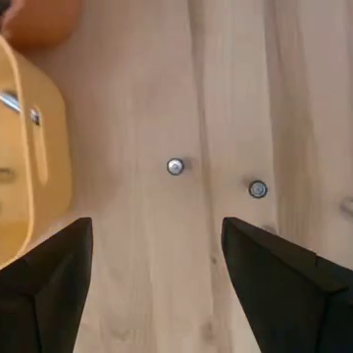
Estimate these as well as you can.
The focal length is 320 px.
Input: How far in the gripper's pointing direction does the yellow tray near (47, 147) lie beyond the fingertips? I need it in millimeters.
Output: Approximately 110 mm
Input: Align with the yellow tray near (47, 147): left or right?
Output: Left
